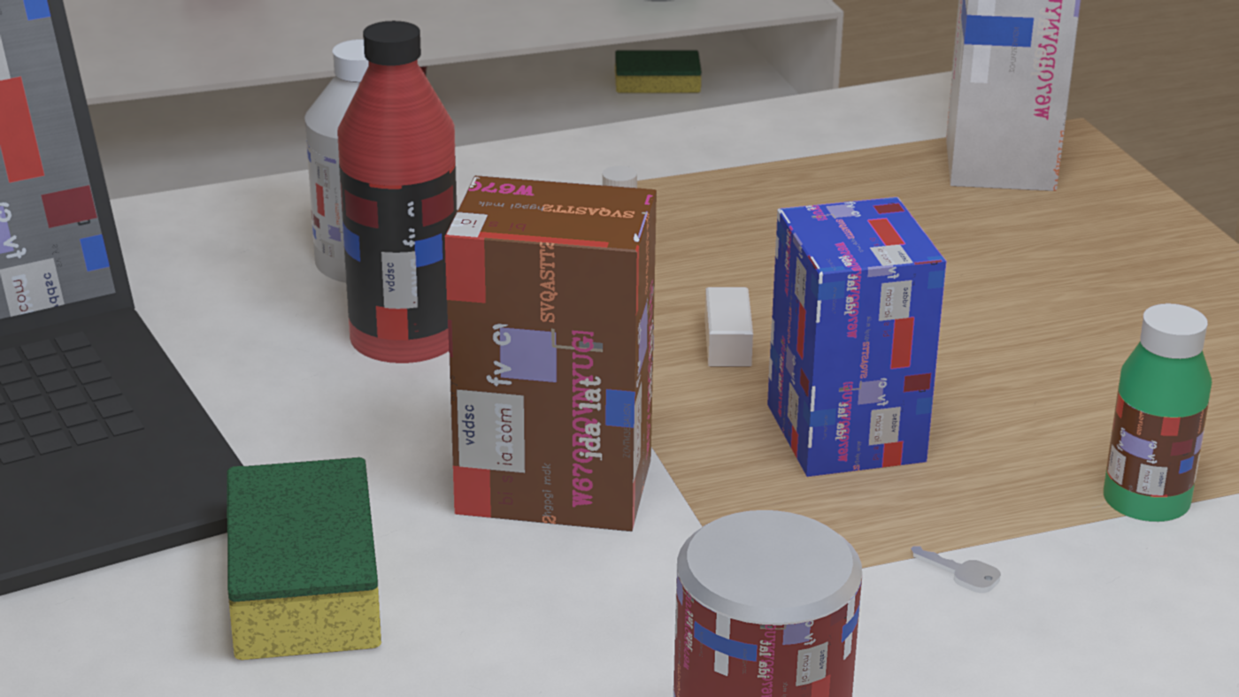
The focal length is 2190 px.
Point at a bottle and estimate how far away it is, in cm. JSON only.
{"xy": [1159, 417], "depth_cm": 105.7}
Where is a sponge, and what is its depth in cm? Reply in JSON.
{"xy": [301, 559], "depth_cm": 98.7}
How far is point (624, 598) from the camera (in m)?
1.030
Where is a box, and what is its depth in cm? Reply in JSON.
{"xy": [854, 335], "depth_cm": 108.0}
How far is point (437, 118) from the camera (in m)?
1.159
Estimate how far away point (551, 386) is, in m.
1.040
